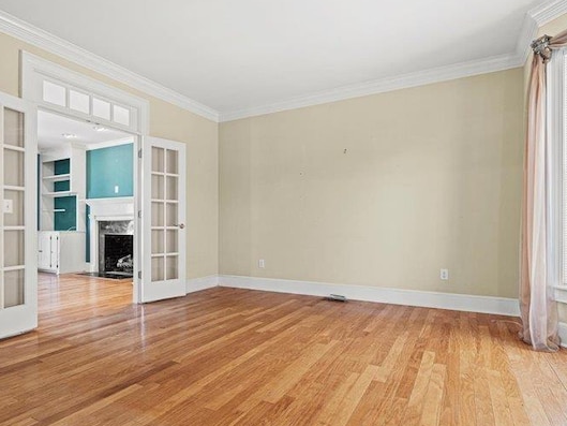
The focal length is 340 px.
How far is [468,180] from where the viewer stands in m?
3.91

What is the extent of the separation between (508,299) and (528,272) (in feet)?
2.53

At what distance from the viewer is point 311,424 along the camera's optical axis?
1617 mm

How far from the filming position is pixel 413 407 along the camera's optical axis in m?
1.81

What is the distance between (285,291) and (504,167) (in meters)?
3.04

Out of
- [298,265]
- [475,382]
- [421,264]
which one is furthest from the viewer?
[298,265]

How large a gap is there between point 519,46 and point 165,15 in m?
3.41

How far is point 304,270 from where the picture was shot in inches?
189

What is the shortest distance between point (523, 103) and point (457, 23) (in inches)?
47.8

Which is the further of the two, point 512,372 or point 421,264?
point 421,264

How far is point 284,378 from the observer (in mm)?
2116

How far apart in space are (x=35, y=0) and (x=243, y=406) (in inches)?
132

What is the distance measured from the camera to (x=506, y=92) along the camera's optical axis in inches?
150

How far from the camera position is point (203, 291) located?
495cm

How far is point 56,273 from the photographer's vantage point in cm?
671

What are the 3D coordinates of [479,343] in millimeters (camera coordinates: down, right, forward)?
(1076, 1601, 2839)

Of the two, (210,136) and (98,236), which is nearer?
(210,136)

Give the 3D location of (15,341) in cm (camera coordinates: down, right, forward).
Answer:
(107, -222, 267)

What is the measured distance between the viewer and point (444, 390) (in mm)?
2014

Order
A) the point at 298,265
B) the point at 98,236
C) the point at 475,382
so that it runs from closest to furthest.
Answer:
the point at 475,382, the point at 298,265, the point at 98,236

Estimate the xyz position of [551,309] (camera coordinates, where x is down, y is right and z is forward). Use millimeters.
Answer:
(788, 2167, 2853)

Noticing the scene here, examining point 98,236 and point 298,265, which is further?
point 98,236

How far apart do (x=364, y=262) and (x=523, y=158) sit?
198 centimetres
